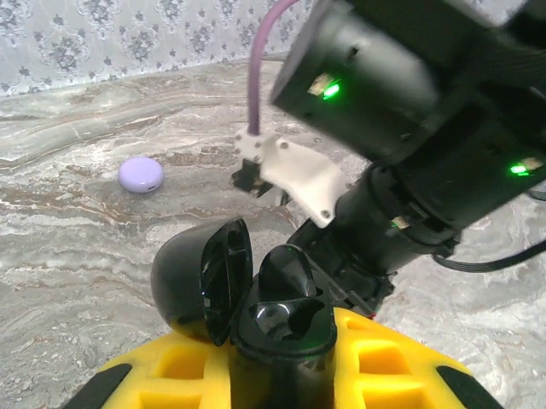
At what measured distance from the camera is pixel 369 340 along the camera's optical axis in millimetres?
69

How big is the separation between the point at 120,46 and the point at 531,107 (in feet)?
1.911

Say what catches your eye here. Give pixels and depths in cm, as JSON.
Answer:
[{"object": "pale lavender round case", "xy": [141, 175], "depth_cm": 37.6}]

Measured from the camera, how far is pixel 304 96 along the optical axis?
12.7 centimetres

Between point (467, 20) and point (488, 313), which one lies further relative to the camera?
point (488, 313)

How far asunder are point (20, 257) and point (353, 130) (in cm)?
31.9

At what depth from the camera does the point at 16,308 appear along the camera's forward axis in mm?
269

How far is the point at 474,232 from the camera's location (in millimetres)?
463

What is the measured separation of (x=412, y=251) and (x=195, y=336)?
0.144 m

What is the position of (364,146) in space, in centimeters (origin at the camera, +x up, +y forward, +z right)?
(2.4, 14.0, 3.6)

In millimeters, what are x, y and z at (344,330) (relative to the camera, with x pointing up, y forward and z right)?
(-27, 73, 15)

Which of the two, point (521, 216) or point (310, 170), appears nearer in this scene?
point (310, 170)

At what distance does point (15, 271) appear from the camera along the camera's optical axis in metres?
0.289

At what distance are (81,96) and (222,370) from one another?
0.536 m

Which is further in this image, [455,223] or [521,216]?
[521,216]

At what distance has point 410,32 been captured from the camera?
0.370 feet

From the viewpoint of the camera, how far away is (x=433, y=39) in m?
0.114

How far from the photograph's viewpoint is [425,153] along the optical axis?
0.154 meters
